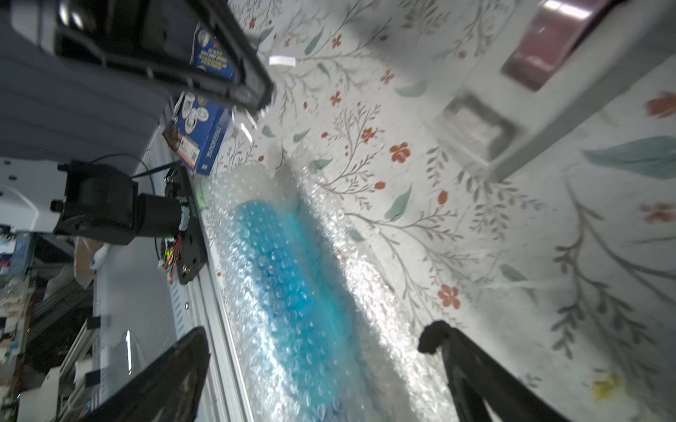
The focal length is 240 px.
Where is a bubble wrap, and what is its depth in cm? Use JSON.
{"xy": [332, 361], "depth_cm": 16.9}
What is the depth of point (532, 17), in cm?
11.3
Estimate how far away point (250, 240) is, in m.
0.210
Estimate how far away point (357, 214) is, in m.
0.208
